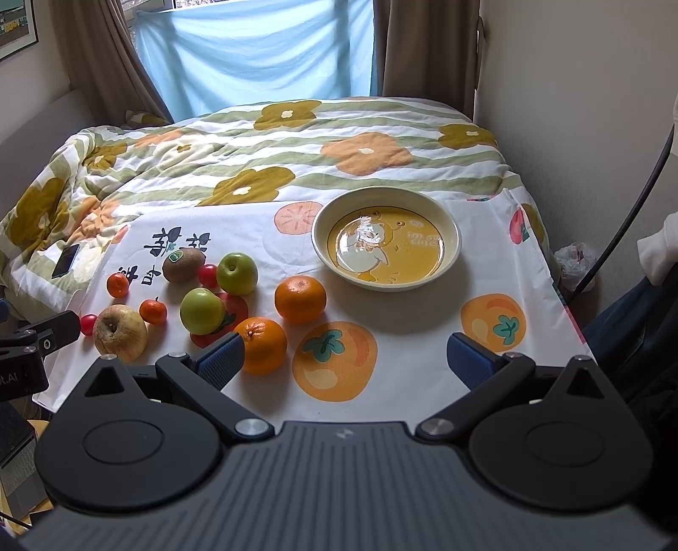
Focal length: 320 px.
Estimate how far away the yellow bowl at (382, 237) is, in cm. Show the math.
Real size ≈ 19.4 cm
Edge pixels: (312, 239), (460, 239)
Size in pixels = 460 − 312 = 148 px
Distance from the camera = focal length × real size / size in pixels = 320 × 19.4 / 148 = 41.9 cm
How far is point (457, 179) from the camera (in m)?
0.842
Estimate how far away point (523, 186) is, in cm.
76.7
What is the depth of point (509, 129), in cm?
109.3
